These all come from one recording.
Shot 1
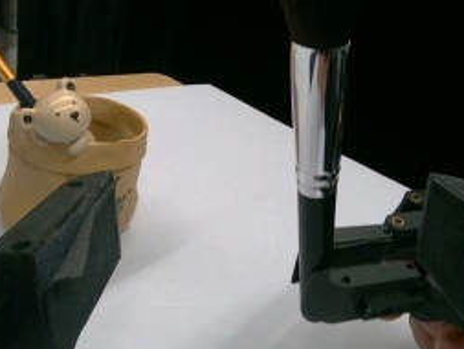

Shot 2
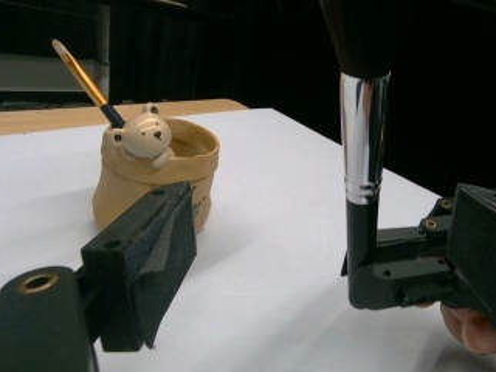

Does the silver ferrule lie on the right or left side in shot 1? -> right
